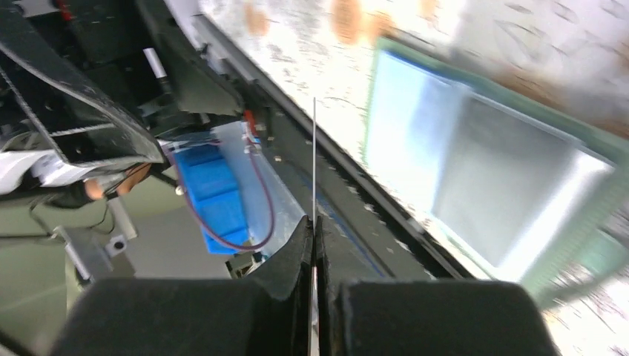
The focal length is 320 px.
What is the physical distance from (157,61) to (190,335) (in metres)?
0.26

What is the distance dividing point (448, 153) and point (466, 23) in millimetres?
71

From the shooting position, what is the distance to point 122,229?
2.823 ft

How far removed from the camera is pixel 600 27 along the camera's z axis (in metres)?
0.12

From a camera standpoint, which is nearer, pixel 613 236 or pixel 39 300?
pixel 613 236

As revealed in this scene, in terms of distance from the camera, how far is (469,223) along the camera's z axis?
192 mm

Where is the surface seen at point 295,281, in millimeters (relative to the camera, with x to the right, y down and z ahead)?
(-5, 23, 75)

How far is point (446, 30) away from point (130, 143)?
18.6cm

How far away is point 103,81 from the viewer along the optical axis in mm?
220

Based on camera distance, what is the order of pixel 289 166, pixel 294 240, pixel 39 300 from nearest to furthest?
pixel 294 240 < pixel 289 166 < pixel 39 300

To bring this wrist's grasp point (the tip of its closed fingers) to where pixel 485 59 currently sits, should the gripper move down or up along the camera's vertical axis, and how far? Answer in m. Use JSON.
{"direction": "up", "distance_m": 0.079}

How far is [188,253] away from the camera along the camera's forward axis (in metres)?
2.38

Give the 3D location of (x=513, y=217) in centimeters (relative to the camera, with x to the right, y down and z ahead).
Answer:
(10.0, 1.8, 16.3)

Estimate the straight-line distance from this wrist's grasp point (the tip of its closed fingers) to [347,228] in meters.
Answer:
0.21

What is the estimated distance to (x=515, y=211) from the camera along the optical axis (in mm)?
162

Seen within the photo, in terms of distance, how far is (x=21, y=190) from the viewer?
18.63 inches

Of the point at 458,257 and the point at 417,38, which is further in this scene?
the point at 458,257

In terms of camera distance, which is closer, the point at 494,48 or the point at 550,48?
the point at 550,48

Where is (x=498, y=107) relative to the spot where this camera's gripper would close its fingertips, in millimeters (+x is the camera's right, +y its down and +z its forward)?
(88, -54, 4)

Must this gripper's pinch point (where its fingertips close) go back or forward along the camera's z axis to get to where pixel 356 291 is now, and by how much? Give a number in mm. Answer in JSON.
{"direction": "back", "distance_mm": 116}

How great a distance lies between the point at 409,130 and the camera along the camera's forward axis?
0.713ft

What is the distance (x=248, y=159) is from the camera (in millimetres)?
640

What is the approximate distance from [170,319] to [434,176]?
20.1 centimetres

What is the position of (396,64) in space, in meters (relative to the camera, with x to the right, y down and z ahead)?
(0.050, -0.074, 0.202)

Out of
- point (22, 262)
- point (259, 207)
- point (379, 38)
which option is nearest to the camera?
point (379, 38)

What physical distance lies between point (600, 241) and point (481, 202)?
5.3 cm

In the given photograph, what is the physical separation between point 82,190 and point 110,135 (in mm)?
745
